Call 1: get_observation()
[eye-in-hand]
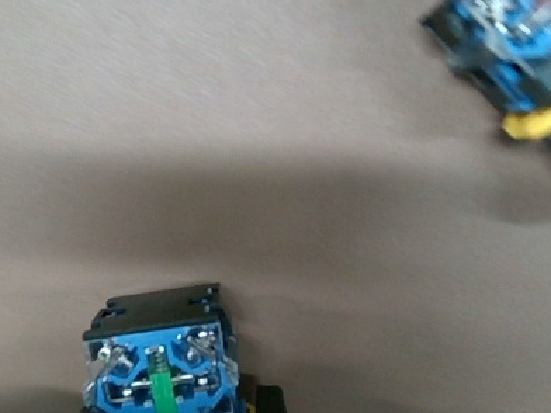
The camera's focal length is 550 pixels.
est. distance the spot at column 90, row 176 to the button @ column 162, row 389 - 6.1 cm
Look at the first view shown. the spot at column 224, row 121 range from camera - 14.8 cm
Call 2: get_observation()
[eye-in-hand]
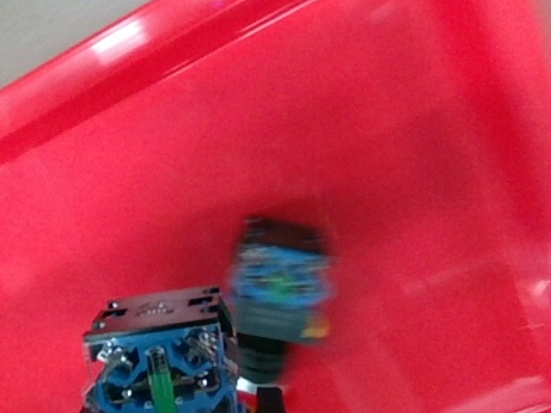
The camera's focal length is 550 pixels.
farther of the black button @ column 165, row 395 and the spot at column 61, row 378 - the spot at column 61, row 378
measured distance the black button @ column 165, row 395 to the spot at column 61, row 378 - 14.9 cm
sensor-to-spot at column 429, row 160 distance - 22.2 cm
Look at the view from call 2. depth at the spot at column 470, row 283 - 24.3 cm
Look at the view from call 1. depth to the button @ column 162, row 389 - 12.3 cm
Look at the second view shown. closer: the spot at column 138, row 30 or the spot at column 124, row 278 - the spot at column 138, row 30
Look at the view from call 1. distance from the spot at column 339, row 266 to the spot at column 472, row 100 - 5.8 cm
